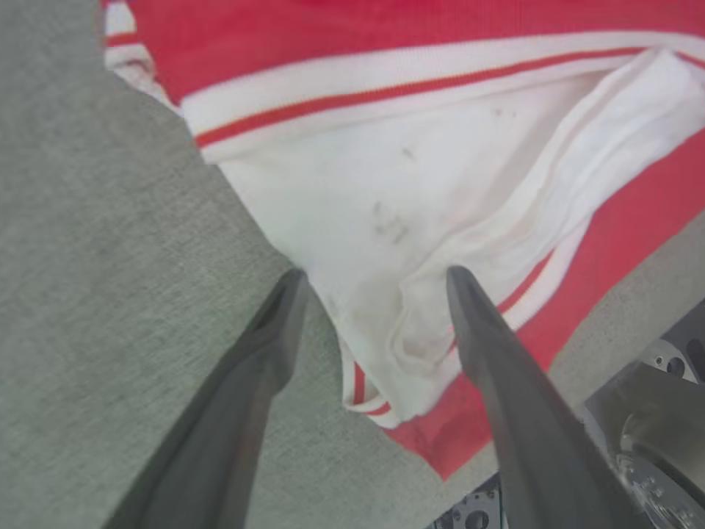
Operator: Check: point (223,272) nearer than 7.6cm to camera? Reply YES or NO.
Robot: NO
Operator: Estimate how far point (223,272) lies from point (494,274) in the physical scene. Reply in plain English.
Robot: Measured point to point, point (494,274) and point (223,272) are 9.3cm apart.
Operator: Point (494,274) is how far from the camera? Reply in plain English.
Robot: The scene depth at point (494,274) is 12.1cm.
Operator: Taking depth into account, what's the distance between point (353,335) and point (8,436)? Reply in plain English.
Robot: The actual distance between point (353,335) and point (8,436) is close to 12.5cm.
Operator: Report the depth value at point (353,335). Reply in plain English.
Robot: Seen from the camera, point (353,335) lies at a depth of 12.5cm.
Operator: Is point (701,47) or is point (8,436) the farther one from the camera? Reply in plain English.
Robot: Between point (8,436) and point (701,47), the one that lies farther from the camera is point (8,436).
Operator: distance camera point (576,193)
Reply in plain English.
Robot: Looking through the camera, point (576,193) is about 11.5cm away.
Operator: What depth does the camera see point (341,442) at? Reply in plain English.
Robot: From the look of it, point (341,442) is 14.3cm from the camera.
